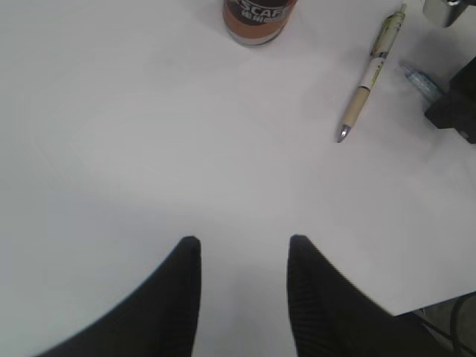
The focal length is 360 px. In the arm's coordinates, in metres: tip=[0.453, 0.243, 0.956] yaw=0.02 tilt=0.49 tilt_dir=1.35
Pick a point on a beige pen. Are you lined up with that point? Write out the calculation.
Beige pen: pixel (370, 72)
Spot straight below the gripper: (212, 227)
Gap right in the image ≈ 0.142 m
Gap up in the image ≈ 0.142 m
Image right, in the arm's axes = (cos(yaw), sin(yaw)) = (cos(0.02), sin(0.02)) = (1.000, 0.020)
Image up, in the arm's axes = (-sin(yaw), cos(yaw)) = (-0.020, 1.000)
Move = gap right * image right + gap up * image up = 0.142 * (1.000, 0.020) + 0.142 * (-0.020, 1.000) = (0.139, 0.145) m
Goal = tip + move = (0.453, 0.243) + (0.139, 0.145) = (0.592, 0.388) m
Distance to move = sqrt(0.139^2 + 0.145^2) = 0.201 m
Lined up (within 0.02 m)? 0.201 >= 0.02, so no
